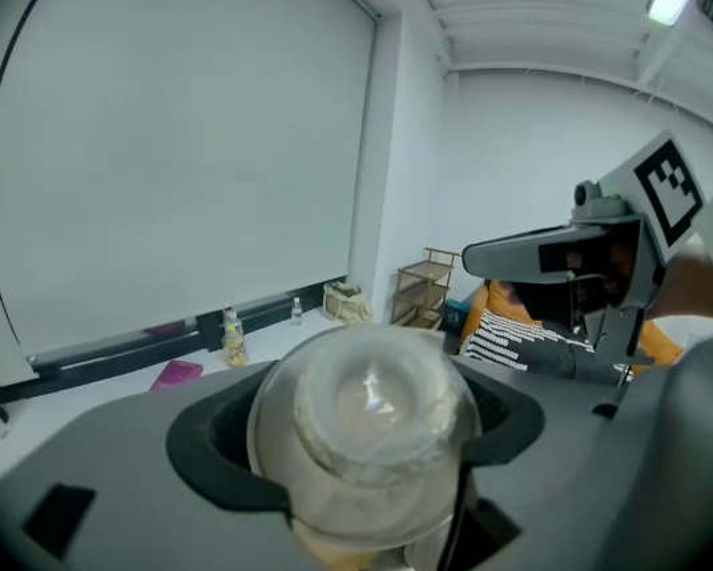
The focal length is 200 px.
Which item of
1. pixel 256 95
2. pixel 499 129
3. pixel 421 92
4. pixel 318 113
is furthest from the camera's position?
pixel 499 129

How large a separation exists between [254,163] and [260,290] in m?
0.59

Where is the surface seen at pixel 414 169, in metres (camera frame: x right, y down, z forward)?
(0.446, -0.887, 1.360)

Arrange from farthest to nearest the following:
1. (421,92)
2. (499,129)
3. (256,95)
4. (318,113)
(499,129)
(421,92)
(318,113)
(256,95)

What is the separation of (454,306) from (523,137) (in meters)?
1.85

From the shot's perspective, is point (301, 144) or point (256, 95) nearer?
point (256, 95)

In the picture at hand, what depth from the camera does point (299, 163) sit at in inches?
34.49

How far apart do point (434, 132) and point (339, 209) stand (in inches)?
50.03

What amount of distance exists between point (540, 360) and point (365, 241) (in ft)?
5.17

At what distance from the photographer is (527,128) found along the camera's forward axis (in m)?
1.21

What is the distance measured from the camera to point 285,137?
765mm

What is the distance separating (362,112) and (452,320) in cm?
203.3

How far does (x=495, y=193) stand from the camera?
159.5 centimetres

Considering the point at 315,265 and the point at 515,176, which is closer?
the point at 315,265

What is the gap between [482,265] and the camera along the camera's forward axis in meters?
0.15

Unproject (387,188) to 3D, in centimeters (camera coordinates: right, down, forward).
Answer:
(19.6, -61.2, 116.8)

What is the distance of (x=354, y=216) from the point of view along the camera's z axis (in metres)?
1.33

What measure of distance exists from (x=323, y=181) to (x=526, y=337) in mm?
1794

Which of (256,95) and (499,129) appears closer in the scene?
(256,95)

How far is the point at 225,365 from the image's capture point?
0.81 meters

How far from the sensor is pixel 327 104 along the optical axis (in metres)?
0.85

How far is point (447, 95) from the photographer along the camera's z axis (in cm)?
150.8

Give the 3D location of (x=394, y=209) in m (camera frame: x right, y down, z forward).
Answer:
(0.259, -0.518, 1.296)
